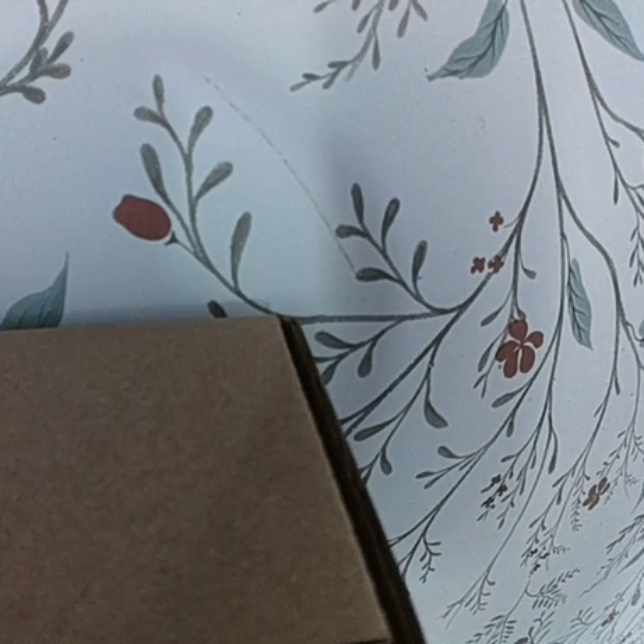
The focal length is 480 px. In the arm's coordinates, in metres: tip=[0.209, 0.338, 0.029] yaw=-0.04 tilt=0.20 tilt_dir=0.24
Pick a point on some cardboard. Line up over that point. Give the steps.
Cardboard: pixel (125, 496)
Going straight down, the gripper lands at: (263, 517)
Offset right in the picture: about -0.023 m
Offset up in the picture: about 0.045 m
Picture right, in the arm's axes = (cos(yaw), sin(yaw)) = (cos(-0.04), sin(-0.04)) = (0.999, -0.040)
Picture up, in the arm's axes = (-sin(yaw), cos(yaw)) = (0.040, 0.999)
Move = offset right * picture right + offset up * picture up = -0.023 * (0.999, -0.040) + 0.045 * (0.040, 0.999) = (-0.021, 0.046) m
Target = tip + move = (0.209, 0.338) + (-0.021, 0.046) = (0.188, 0.384) m
Length of the move = sqrt((-0.021)^2 + 0.046^2) = 0.051 m
Lined up to begin with (within 0.02 m)? 0.051 >= 0.02, so no
